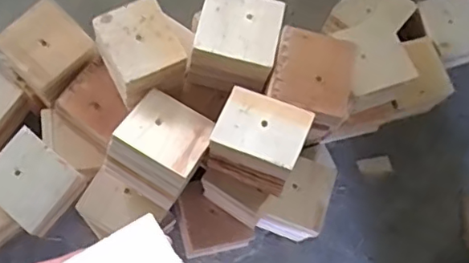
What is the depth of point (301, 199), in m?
0.717
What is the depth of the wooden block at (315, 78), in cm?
63.5
